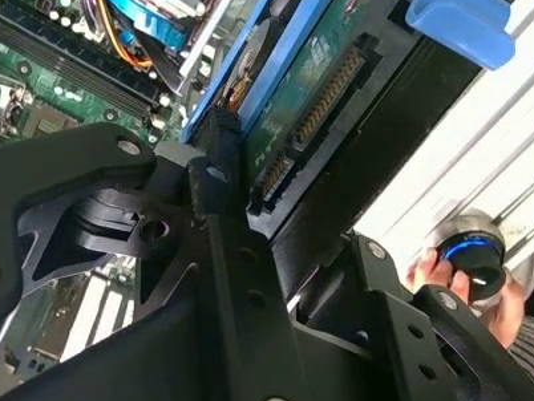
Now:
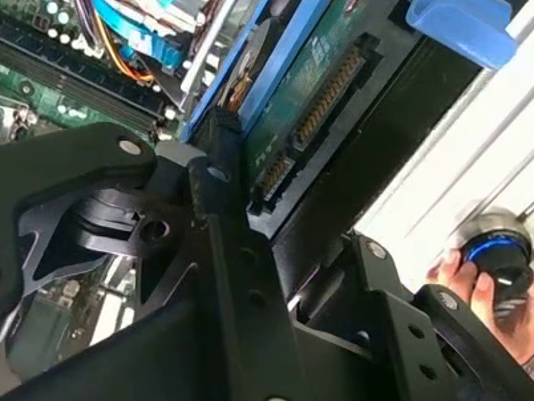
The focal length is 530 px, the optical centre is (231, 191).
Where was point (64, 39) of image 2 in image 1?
[65, 21]
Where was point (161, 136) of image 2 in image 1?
[155, 122]
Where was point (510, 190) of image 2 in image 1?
[488, 192]
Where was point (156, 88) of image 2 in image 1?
[152, 75]
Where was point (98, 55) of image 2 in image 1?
[98, 39]
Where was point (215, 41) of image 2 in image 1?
[213, 33]
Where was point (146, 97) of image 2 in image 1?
[142, 83]
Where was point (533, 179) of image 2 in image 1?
[509, 184]
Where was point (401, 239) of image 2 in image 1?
[381, 236]
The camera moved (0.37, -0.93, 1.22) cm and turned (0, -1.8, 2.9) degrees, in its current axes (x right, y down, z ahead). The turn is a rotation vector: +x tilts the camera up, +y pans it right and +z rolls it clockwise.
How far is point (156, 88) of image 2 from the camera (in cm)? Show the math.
In image 1: (152, 75)
Lens distortion: small
Corrected for the turn = (152, 75) rotated by (0, 1.8, -2.9) degrees = (163, 79)
Shift in y = 79 - 88 = -9 px, too small to triangulate
Depth by eye ~ 38.9 cm
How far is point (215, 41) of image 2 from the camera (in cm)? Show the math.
In image 1: (213, 33)
Lens distortion: small
Corrected for the turn = (213, 33) rotated by (0, 1.8, -2.9) degrees = (222, 34)
Shift in x = 222 - 215 = 7 px, too small to triangulate
Depth by eye ~ 24.9 cm
